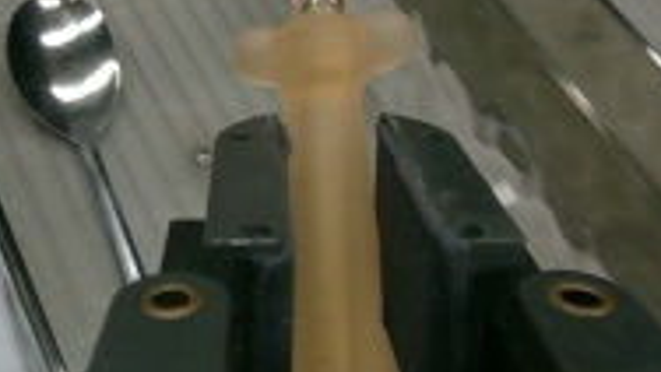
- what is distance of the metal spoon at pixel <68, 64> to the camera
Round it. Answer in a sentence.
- The estimated depth of the metal spoon at pixel <68, 64> from the camera is 10 in.
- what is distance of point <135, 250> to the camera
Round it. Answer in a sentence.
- The estimated depth of point <135, 250> from the camera is 9 in.
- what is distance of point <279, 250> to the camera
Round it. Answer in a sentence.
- The estimated depth of point <279, 250> from the camera is 3 in.
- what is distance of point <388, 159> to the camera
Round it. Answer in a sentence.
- The estimated depth of point <388, 159> from the camera is 4 in.
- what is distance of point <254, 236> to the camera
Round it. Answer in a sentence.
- The estimated depth of point <254, 236> from the camera is 3 in.
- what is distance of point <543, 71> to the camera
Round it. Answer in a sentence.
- The estimated depth of point <543, 71> from the camera is 9 in.
